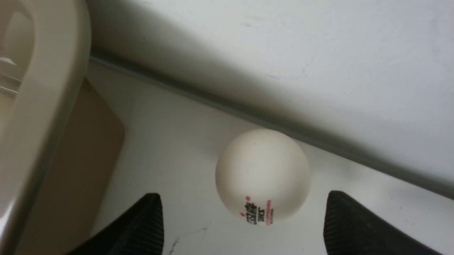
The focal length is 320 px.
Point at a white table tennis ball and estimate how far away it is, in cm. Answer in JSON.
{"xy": [262, 167], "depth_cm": 11.7}
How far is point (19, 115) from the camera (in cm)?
7.8
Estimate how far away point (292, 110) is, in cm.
13.3
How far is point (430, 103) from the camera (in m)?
0.080
